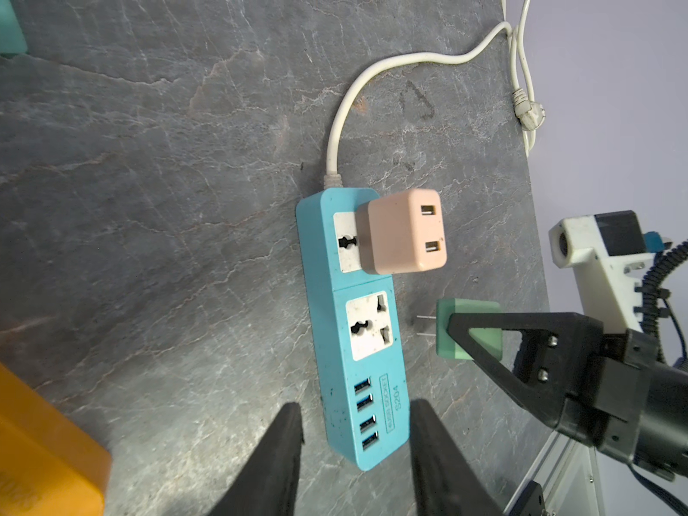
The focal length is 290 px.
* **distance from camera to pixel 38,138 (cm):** 12.3
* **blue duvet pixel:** No blue duvet visible
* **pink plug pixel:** 406,232
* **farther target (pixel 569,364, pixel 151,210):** pixel 569,364
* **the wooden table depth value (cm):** No wooden table in this image
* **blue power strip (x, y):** 363,282
